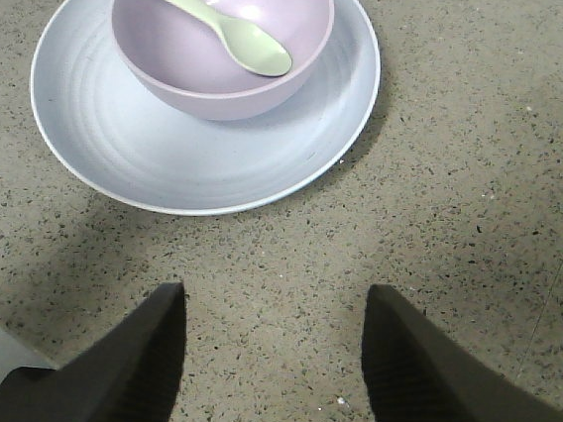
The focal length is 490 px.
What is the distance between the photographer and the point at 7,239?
0.29 meters

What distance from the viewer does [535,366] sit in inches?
10.34

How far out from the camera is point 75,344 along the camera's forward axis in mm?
269

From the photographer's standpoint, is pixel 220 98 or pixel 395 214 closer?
pixel 220 98

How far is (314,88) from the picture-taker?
0.32m

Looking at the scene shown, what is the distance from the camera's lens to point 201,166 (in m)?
0.30

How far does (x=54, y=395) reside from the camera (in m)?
0.07

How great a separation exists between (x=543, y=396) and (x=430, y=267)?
0.273 ft

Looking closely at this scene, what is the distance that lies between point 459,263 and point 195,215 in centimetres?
15.2

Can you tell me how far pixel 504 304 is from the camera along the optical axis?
27.6 cm

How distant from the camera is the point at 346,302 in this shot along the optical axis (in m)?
0.28

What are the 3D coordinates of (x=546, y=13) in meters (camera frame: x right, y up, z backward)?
(0.196, 0.147, -0.365)

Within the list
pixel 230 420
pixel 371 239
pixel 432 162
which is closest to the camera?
pixel 230 420

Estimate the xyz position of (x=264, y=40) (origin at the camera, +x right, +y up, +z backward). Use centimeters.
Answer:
(-1.2, 11.7, -33.5)

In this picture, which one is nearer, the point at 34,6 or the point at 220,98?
the point at 220,98

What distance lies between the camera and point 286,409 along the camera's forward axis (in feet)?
0.84

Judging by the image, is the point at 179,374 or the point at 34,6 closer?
the point at 179,374

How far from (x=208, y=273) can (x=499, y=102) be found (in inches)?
8.73

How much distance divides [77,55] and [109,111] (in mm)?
47

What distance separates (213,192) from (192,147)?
0.04 meters

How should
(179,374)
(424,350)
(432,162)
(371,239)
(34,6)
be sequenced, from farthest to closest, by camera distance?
1. (34,6)
2. (432,162)
3. (371,239)
4. (179,374)
5. (424,350)

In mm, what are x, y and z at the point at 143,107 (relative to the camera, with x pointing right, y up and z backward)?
(-89, 67, -316)

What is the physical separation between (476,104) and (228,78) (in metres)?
0.17
